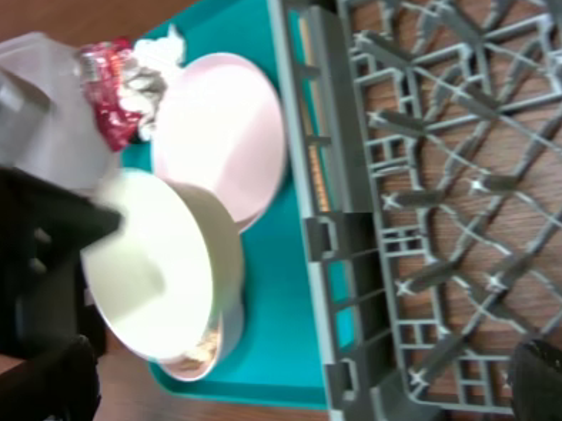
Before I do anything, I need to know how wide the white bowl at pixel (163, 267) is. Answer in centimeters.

Approximately 10.4 centimeters.

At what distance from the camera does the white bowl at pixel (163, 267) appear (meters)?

Roughly 0.326 meters.

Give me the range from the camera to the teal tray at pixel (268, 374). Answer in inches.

17.8 inches, roughly.

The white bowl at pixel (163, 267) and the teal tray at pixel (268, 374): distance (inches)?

Close to 7.4 inches.

